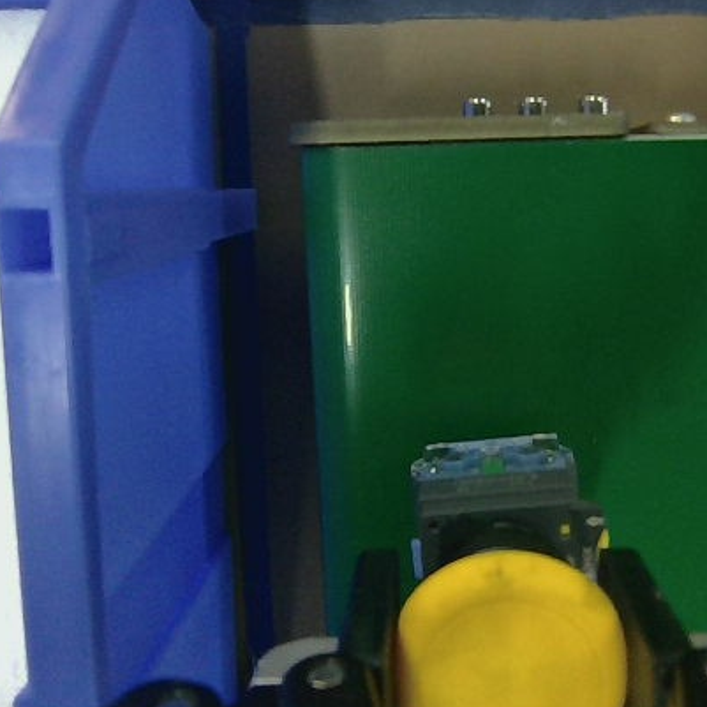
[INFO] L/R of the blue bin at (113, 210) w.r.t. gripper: left
